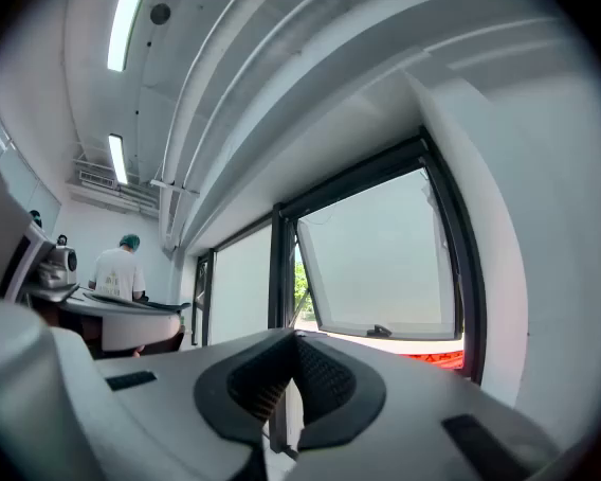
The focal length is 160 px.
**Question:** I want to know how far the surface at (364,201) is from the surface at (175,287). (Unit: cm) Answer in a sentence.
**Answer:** As the crow flies, the surface at (364,201) to the surface at (175,287) is 388.0 cm.

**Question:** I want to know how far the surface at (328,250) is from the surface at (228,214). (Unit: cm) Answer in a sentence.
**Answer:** As the crow flies, the surface at (328,250) to the surface at (228,214) is 85.6 cm.

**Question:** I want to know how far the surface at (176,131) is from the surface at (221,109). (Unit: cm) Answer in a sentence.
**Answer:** As the crow flies, the surface at (176,131) to the surface at (221,109) is 35.8 cm.

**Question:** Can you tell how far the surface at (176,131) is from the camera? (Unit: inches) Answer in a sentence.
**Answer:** The camera sees the surface at (176,131) at a depth of 27.2 in.

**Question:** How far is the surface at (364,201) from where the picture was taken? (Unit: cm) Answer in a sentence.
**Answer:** In this image, the depth of the surface at (364,201) is roughly 79.4 cm.

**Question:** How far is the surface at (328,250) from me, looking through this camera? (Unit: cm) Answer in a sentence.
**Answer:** The surface at (328,250) has a depth from the camera of 95.7 cm.

